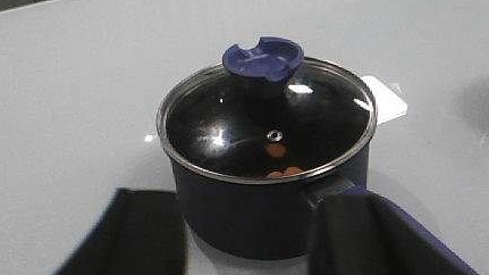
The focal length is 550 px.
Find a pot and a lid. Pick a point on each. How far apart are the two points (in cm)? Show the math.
Pot: pixel (267, 132), depth ≈ 40.3 cm
Lid: pixel (246, 122), depth ≈ 41.9 cm
Gap in the image plane ≈ 1.6 cm
Depth gap = 41.9 − 40.3 = 1.6 cm
Total distance = √(gap in the image plane² + depth gap²) = √(1.6² + 1.6²) = 2.3 cm
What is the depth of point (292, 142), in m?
0.395
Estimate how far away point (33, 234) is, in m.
0.466
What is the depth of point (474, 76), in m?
0.610
